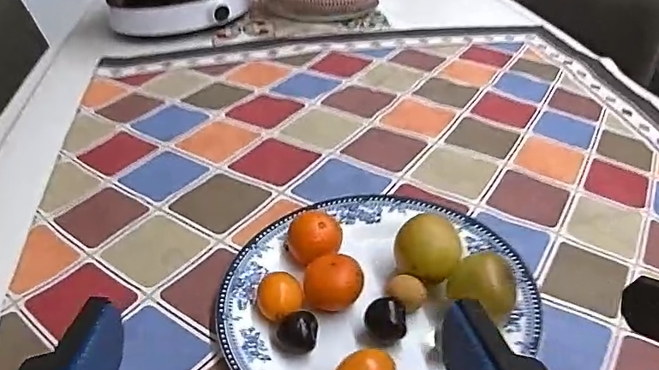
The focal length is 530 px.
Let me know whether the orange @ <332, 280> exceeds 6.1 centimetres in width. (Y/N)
N

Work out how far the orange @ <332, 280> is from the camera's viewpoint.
It's roughly 32.7 centimetres from the lens.

